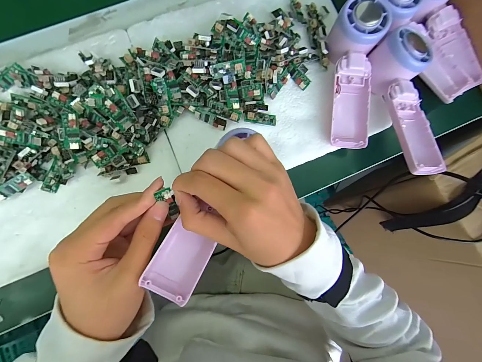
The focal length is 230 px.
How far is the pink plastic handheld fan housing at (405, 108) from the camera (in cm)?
26.2
